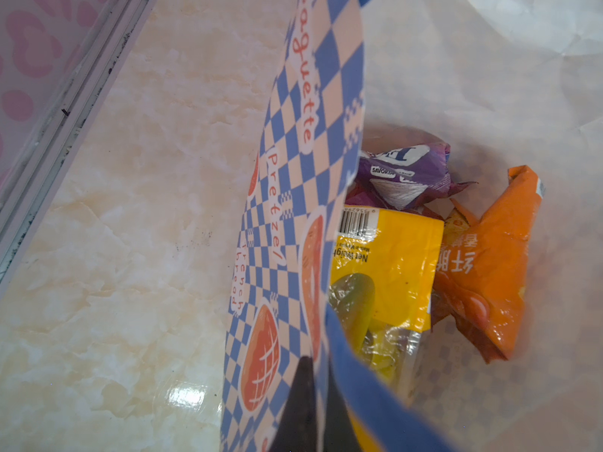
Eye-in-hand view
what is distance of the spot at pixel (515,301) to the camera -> about 15.9cm
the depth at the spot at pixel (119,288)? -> about 29.3cm
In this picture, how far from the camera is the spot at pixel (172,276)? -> about 30.2cm
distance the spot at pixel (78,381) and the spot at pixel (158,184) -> about 21.1cm
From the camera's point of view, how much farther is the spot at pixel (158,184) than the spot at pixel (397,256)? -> about 15.7cm
